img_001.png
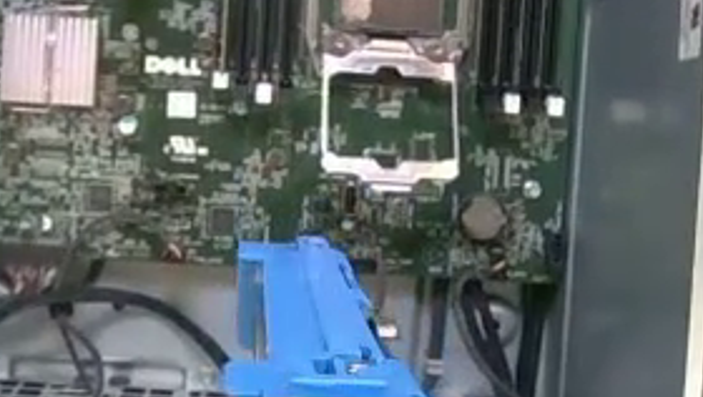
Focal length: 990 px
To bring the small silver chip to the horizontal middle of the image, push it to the right.
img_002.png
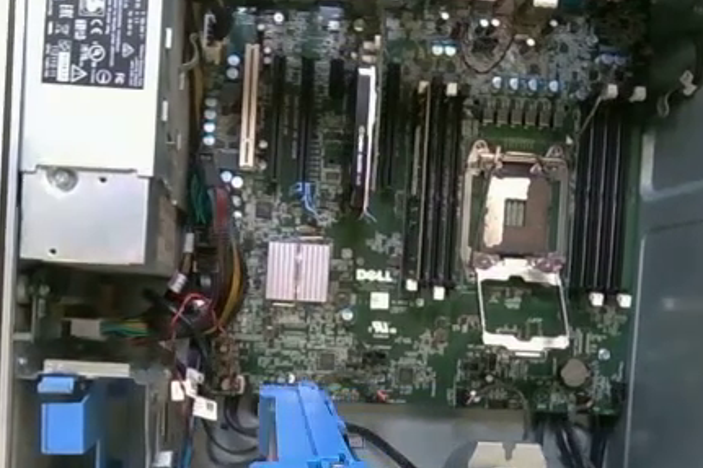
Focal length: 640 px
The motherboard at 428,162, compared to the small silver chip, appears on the right side in the image.
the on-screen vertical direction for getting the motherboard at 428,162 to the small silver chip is down
